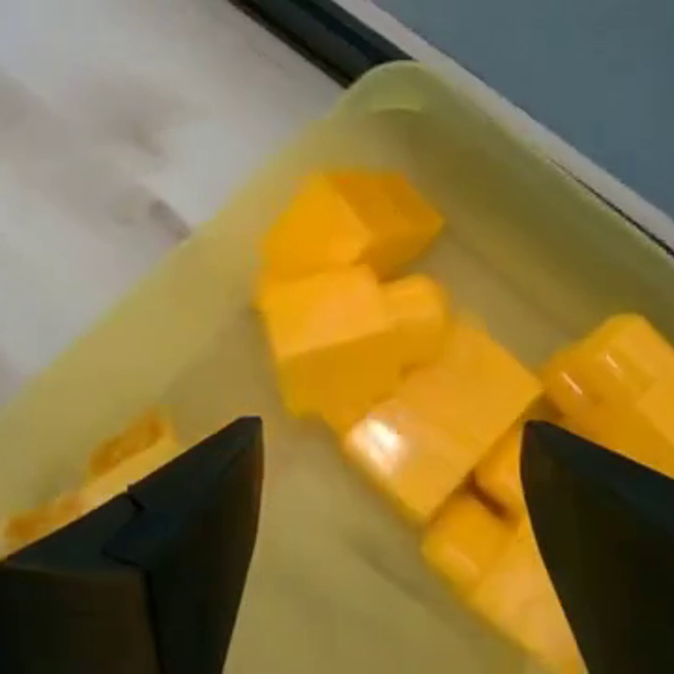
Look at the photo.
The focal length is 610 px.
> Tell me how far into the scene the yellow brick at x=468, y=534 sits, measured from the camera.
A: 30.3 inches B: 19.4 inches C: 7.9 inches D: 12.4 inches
C
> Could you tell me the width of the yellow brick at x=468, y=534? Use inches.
0.9 inches
